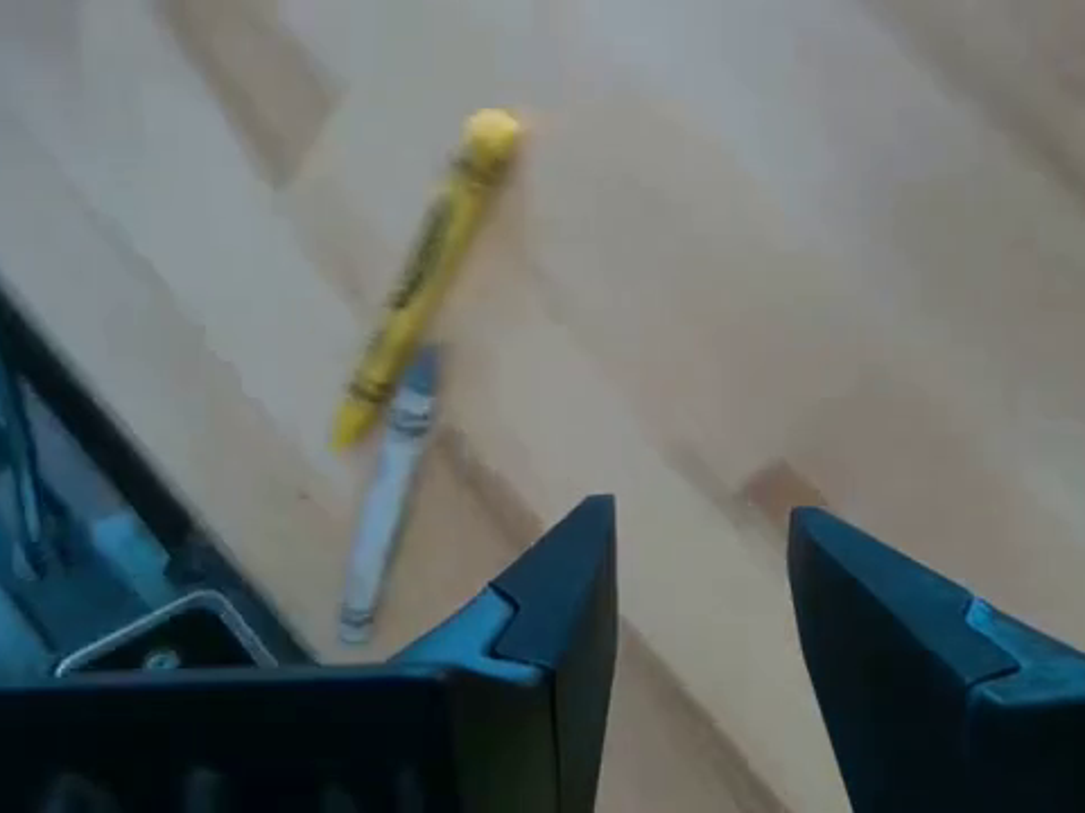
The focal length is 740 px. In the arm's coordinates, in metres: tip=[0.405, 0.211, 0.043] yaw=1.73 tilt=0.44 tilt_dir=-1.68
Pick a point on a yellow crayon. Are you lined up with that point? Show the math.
Yellow crayon: pixel (491, 132)
Going straight down, the gripper lands at: (799, 448)
Offset right in the picture ≈ -0.065 m
Offset up in the picture ≈ 0.063 m
Picture right, in the arm's axes = (cos(yaw), sin(yaw)) = (cos(1.73), sin(1.73)) = (-0.159, 0.987)
Picture up, in the arm's axes = (-sin(yaw), cos(yaw)) = (-0.987, -0.159)
Move = offset right × picture right + offset up × picture up = -0.065 × (-0.159, 0.987) + 0.063 × (-0.987, -0.159) = (-0.052, -0.074) m
Target = tip + move = (0.405, 0.211) + (-0.052, -0.074) = (0.353, 0.137) m
Length of the move = √((-0.052)² + (-0.074)²) = 0.090 m
Lined up (within 0.02 m)? 0.090 ≥ 0.02, so no
